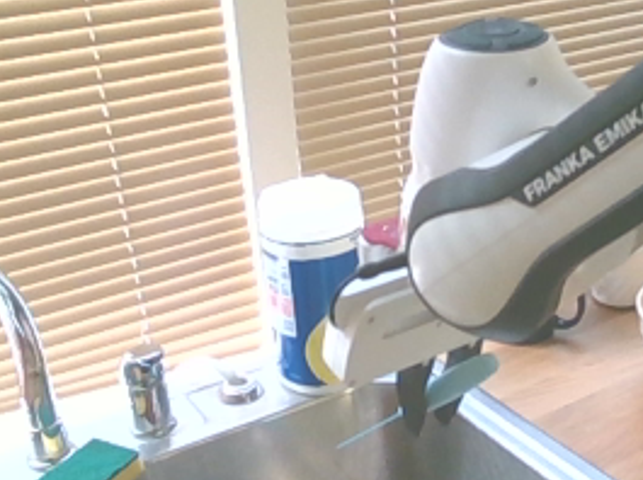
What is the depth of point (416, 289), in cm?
67.5
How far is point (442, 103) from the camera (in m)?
0.597
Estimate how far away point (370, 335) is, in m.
0.675
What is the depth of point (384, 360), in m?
0.699
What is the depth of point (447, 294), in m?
0.529
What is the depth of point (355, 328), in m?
0.664
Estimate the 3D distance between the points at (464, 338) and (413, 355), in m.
0.047
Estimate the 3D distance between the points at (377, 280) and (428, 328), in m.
0.064
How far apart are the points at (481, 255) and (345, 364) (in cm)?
20.6
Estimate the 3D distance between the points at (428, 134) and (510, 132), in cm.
5.3
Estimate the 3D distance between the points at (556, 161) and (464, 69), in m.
0.136
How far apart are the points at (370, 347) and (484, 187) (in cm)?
21.4
